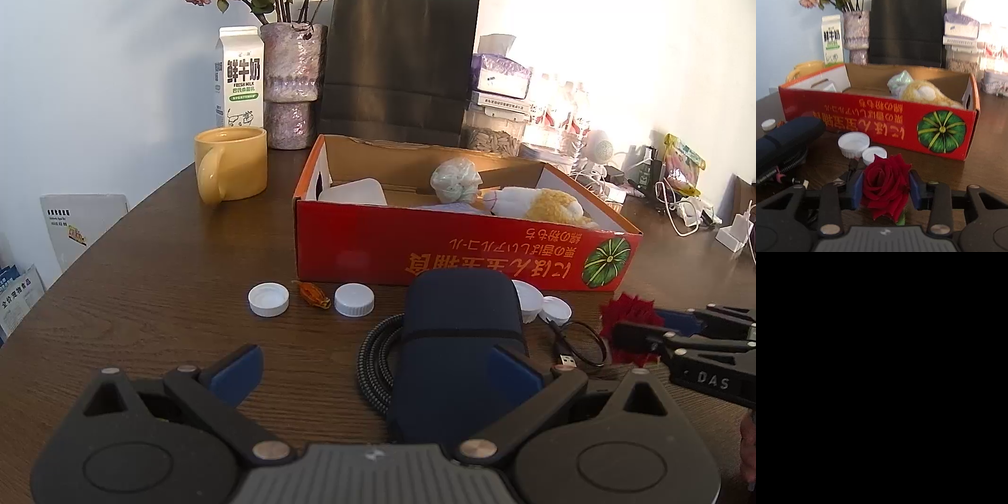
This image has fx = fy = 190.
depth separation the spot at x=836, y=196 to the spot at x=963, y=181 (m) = 0.113
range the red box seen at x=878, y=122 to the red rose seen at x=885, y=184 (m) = 0.132
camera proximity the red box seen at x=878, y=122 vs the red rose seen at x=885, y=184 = red rose
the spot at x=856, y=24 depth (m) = 0.601
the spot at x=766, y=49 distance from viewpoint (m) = 1.082
